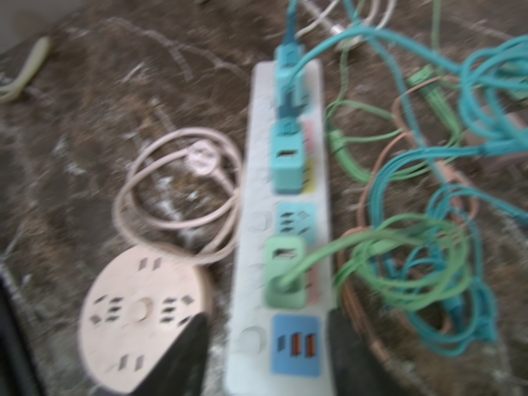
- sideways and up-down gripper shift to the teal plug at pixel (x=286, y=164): Right by 0.015 m and up by 0.035 m
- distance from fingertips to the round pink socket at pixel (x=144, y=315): 0.129 m
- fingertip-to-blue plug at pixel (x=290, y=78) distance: 0.119 m
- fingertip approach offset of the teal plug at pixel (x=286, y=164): 0.089 m
